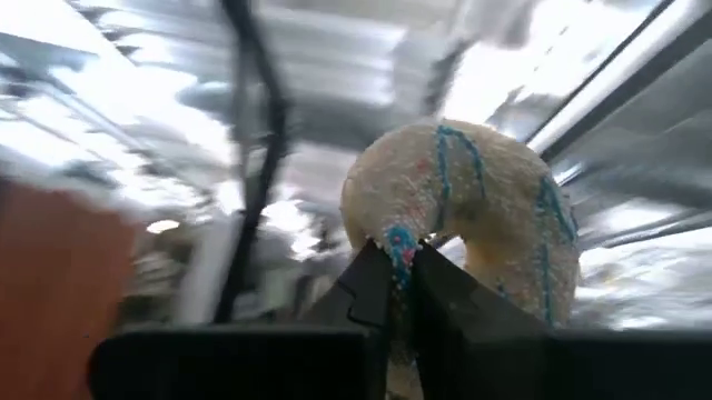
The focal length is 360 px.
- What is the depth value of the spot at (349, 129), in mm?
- 2197 millimeters
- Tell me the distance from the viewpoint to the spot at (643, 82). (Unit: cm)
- 112.6 centimeters
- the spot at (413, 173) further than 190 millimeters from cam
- no
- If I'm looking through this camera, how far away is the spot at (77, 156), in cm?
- 281.1 centimeters
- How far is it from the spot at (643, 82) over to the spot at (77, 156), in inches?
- 139.5 inches
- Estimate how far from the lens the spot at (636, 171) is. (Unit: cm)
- 190.7 centimeters
